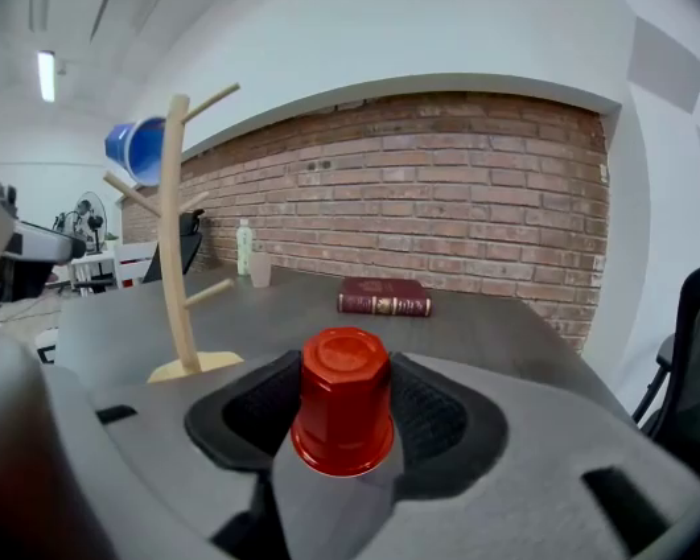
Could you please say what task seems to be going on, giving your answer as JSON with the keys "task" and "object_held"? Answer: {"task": "moving a cup, possibly to hang it on the wooden rack", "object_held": "cup"}
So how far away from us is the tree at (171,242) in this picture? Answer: 5.9 inches.
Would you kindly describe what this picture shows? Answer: A gripper holds an upside-down cup over a table with a wooden rack, a thick book and a bottle on it, in front of a brick wall.
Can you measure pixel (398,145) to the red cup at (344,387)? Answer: 28.8 inches.
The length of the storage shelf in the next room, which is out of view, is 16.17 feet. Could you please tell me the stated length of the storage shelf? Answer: 16.17 feet
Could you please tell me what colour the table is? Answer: The table is dark grey.
